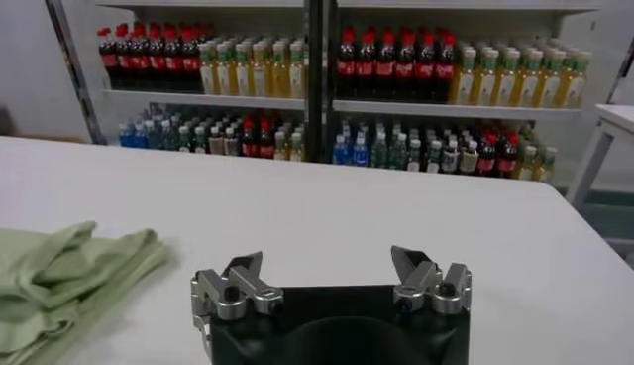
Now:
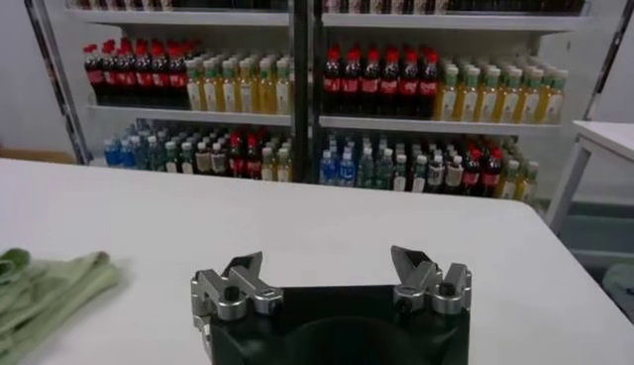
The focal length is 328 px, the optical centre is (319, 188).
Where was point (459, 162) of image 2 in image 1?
[474, 147]
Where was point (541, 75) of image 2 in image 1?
[563, 57]
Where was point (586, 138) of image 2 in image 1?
[609, 122]
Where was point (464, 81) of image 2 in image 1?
[481, 64]
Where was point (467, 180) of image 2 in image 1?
[482, 165]
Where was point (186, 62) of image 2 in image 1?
[199, 46]
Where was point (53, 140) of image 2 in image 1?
[69, 125]
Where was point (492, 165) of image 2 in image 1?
[509, 150]
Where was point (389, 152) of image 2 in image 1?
[403, 137]
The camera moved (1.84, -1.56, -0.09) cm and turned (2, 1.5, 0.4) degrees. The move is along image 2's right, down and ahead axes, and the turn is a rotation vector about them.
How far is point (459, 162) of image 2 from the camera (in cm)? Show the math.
Match in image 1: (474, 147)
Lens distortion: small
With the camera's turn undone = (474, 147) rotated by (-2, -1.5, -0.4) degrees = (463, 158)
Disparity in x = 463 - 459 = 4 px, too small to triangulate
Depth ~ 129.3 cm
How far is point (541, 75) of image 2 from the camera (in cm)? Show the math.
Match in image 1: (563, 57)
Lens distortion: small
With the camera's turn undone = (563, 57) rotated by (-2, -1.5, -0.4) degrees = (546, 71)
Disparity in x = 546 - 541 = 5 px, too small to triangulate
Depth ~ 115.3 cm
